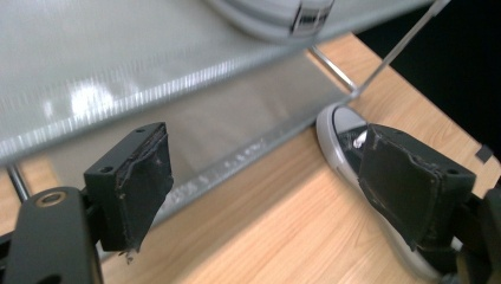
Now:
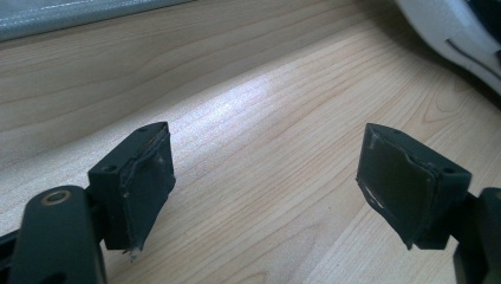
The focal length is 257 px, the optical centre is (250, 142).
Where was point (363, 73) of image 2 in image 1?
[309, 218]
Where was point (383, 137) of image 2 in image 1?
on the gripper
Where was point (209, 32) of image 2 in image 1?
[207, 216]
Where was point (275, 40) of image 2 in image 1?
[248, 210]
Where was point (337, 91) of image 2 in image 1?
[289, 238]
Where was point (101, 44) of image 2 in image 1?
[150, 243]
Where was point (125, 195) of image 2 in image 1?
on the gripper
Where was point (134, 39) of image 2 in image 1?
[166, 234]
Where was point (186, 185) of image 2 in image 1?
out of view
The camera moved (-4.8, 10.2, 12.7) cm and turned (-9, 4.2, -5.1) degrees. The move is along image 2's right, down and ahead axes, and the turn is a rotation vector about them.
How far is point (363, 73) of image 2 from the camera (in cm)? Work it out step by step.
Match in image 1: (309, 218)
Lens distortion: small
Corrected for the turn = (309, 218) rotated by (9, -4.2, 5.1) degrees = (283, 179)
Disparity in y = 179 - 73 = 106 px
Pixels from centre = 179 - 142 = 37 px
Depth = (focal length · move down - pixels from centre · move ahead) / disparity = (257 · 10.2 - 37 · 12.7) / 106 = (2621.4 - 469.9) / 106 = 2151.5 / 106 = 20.3 cm
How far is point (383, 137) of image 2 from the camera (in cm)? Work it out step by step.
Match in image 1: it moves with the camera, so can't triangulate
Depth by eye ≈ 8.8 cm
